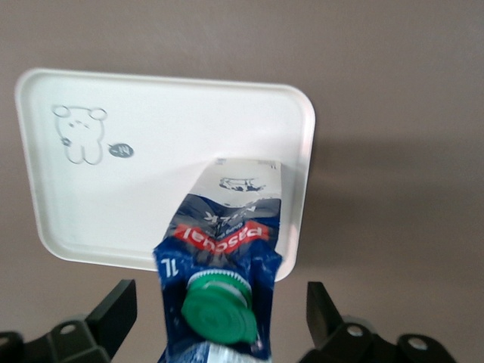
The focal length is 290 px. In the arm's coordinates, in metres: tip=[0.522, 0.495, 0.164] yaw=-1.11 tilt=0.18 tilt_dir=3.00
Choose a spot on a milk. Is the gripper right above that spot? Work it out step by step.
Milk: pixel (224, 260)
Going straight down, the gripper lands at: (224, 289)
Gap right in the image: about 0.003 m
Gap up in the image: about 0.024 m
Image right, in the arm's axes = (cos(yaw), sin(yaw)) = (cos(-1.11), sin(-1.11)) = (0.445, -0.896)
Image up, in the arm's axes = (-sin(yaw), cos(yaw)) = (0.896, 0.445)
Move = gap right * image right + gap up * image up = 0.003 * (0.445, -0.896) + 0.024 * (0.896, 0.445) = (0.023, 0.008) m
Target = tip + move = (0.522, 0.495) + (0.023, 0.008) = (0.545, 0.503) m
Distance to move = sqrt(0.023^2 + 0.008^2) = 0.024 m
Lined up (within 0.02 m)? 0.024 >= 0.02, so no
